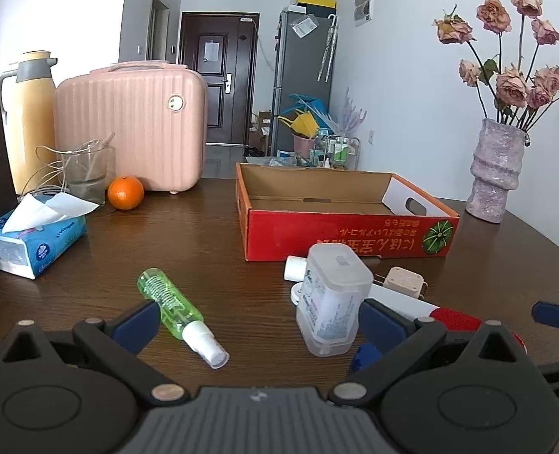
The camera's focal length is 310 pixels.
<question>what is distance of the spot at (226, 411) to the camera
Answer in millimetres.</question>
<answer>53 mm</answer>
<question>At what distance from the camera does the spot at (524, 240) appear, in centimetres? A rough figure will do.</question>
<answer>57 cm</answer>
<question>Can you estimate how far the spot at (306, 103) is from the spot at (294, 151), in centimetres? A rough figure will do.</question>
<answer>55 cm</answer>
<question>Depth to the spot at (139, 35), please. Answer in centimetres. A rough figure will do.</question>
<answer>252 cm</answer>
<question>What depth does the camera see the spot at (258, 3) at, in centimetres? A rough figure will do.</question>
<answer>383 cm</answer>
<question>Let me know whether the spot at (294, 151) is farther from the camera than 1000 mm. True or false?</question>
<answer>true</answer>
